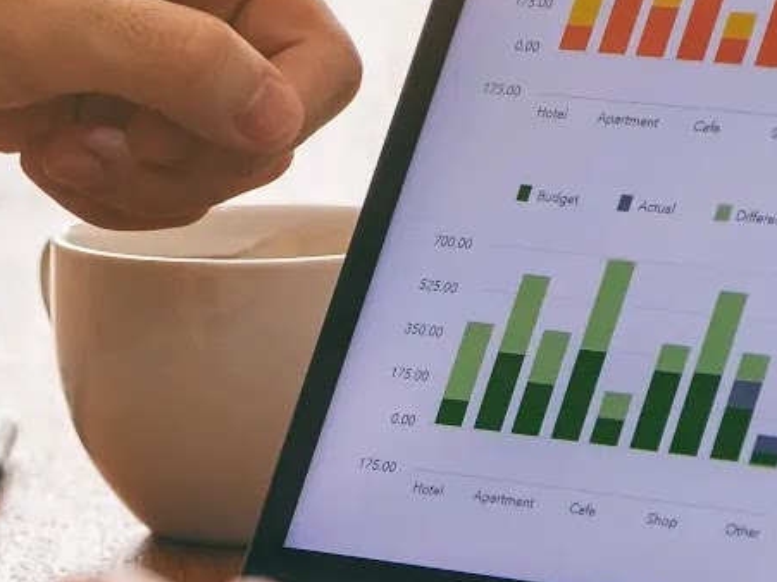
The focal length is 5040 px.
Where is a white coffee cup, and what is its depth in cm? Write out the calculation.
Location: (192, 353)
Opposite edges: (145, 524), (235, 204)
Span in the image = sqrt((235 - 145)^2 + (524 - 204)^2) = 332 px
Actual span ≈ 7.1 cm
Distance = focal length * actual span / span in the image = 5040 * 7.1 / 332 = 107.8 cm
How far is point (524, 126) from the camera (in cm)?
99.9
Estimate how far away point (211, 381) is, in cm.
107.3
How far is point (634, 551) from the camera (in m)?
0.96
